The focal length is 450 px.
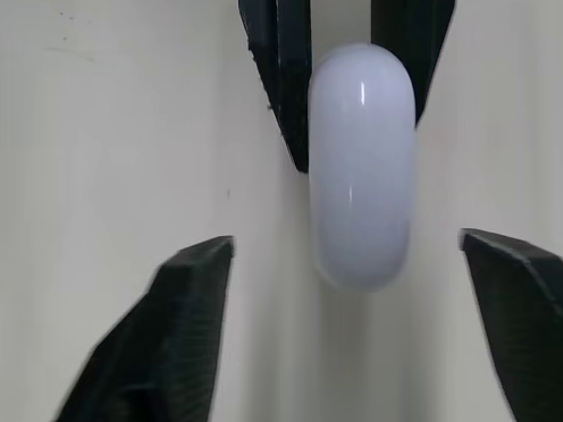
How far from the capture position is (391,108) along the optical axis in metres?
0.09

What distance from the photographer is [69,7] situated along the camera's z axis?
18.0 cm

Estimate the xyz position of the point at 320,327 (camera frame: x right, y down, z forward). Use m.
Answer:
(0.015, 0.043, 0.167)

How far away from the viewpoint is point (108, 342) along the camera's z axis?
0.07 m

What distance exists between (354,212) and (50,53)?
15.3cm

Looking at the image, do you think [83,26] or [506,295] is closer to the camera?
[506,295]

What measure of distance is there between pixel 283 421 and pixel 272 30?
0.443 ft

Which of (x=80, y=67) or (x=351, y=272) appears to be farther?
(x=80, y=67)

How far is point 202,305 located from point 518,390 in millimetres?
57

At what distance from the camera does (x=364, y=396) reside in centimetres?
16.5

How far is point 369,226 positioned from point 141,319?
1.72 inches

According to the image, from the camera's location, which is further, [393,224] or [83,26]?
[83,26]

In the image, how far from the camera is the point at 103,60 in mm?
178

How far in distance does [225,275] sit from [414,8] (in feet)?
0.23

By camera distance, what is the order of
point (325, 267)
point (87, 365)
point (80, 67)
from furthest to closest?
point (80, 67) > point (325, 267) > point (87, 365)

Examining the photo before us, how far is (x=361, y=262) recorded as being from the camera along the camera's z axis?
0.09 meters

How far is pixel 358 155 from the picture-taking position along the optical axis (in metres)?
0.09

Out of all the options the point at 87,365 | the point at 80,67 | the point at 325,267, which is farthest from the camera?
the point at 80,67

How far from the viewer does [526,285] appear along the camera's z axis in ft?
0.23

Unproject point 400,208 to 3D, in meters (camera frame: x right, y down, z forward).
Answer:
(0.024, -0.001, 0.088)

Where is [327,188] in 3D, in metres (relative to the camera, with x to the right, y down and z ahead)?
(0.009, -0.004, 0.088)

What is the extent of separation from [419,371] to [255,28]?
133 millimetres

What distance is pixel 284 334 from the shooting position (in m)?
0.17
